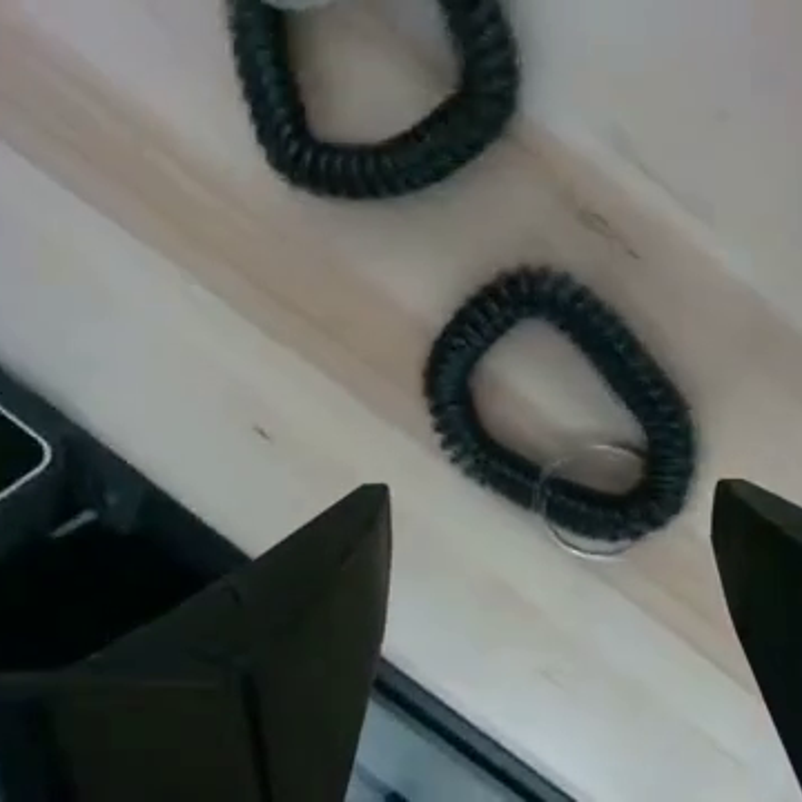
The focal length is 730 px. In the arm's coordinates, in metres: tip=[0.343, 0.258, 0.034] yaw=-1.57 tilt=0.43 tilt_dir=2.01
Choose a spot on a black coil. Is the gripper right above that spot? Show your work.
Black coil: at (533, 292)
Spot straight below the gripper: (622, 415)
Gap right in the picture ≈ -0.017 m
Gap up in the picture ≈ 0.023 m
Picture right, in the arm's axes = (cos(yaw), sin(yaw)) = (cos(-1.57), sin(-1.57)) = (0.001, -1.000)
Picture up, in the arm's axes = (-sin(yaw), cos(yaw)) = (1.000, 0.001)
Move = gap right * picture right + gap up * picture up = -0.017 * (0.001, -1.000) + 0.023 * (1.000, 0.001) = (0.023, 0.017) m
Target = tip + move = (0.343, 0.258) + (0.023, 0.017) = (0.366, 0.275) m
Length of the move = sqrt(0.023^2 + 0.017^2) = 0.029 m
Lined up (within 0.02 m)? 0.029 >= 0.02, so no
